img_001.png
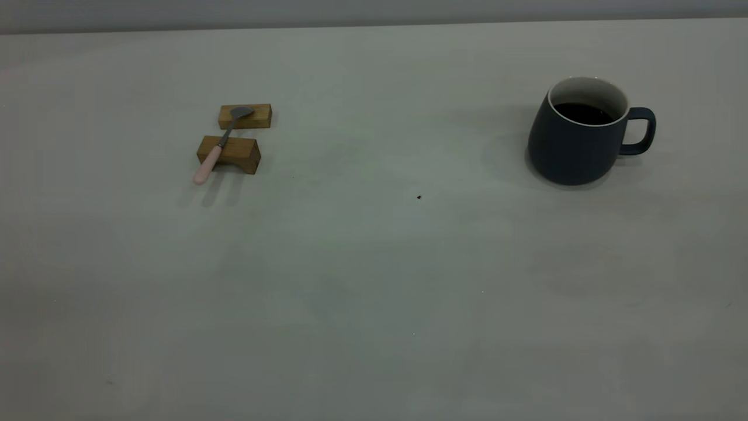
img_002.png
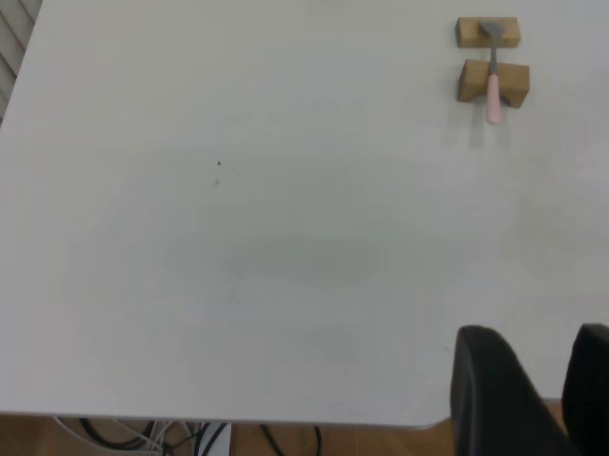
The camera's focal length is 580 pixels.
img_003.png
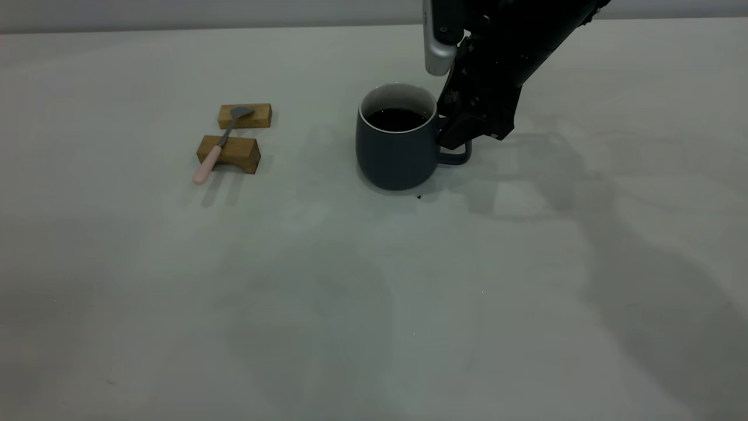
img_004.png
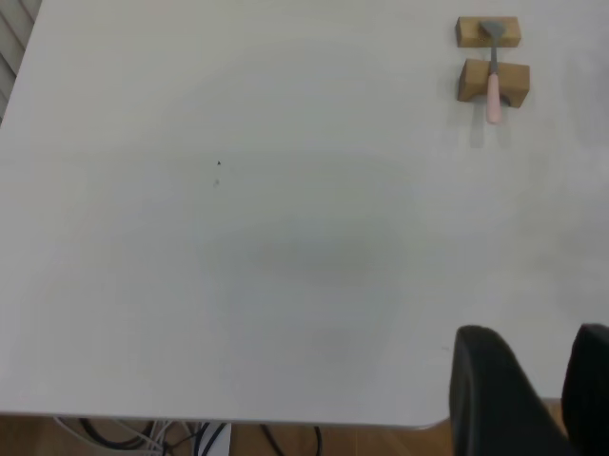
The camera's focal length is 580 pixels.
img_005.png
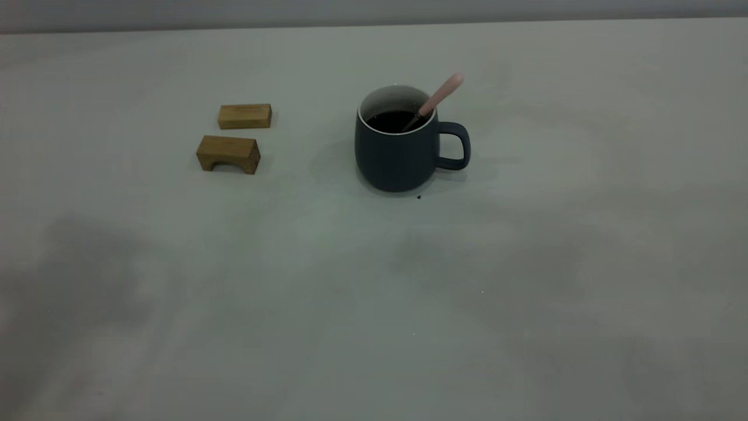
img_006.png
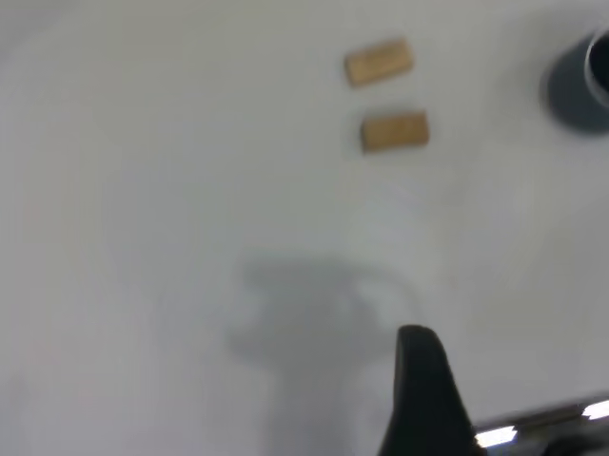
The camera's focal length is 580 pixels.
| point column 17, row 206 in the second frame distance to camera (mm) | 532 |
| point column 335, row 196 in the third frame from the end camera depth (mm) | 537 |
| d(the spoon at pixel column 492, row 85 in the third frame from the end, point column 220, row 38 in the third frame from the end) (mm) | 285 |
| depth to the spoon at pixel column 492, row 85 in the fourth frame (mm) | 552 |
